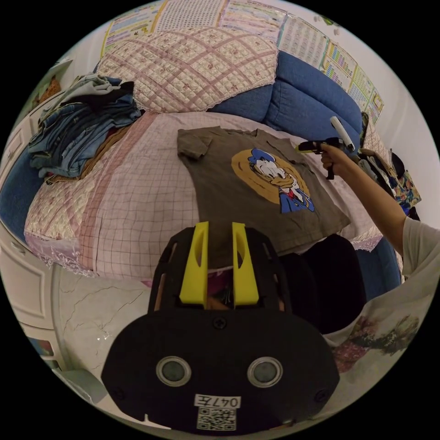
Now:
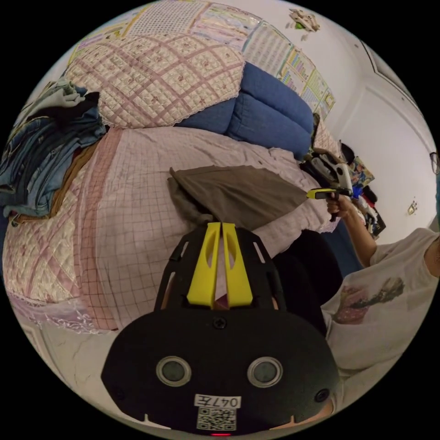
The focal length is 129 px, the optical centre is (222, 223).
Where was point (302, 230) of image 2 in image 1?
[330, 234]
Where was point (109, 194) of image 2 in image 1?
[127, 162]
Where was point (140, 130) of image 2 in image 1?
[173, 114]
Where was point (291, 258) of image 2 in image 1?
[300, 262]
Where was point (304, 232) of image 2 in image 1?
[331, 236]
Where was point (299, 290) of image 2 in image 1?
[296, 305]
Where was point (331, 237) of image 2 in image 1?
[368, 258]
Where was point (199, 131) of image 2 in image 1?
[233, 117]
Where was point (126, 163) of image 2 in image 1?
[150, 140]
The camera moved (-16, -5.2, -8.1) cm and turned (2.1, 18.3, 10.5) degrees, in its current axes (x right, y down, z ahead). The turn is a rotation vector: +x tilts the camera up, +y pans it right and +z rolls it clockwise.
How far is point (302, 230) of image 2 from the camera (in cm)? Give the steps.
Same point in image 1: (330, 234)
Lens distortion: too large to triangulate
Depth ~ 73.1 cm
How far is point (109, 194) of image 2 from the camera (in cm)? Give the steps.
Same point in image 1: (127, 162)
Lens distortion: too large to triangulate
Depth ~ 37.8 cm
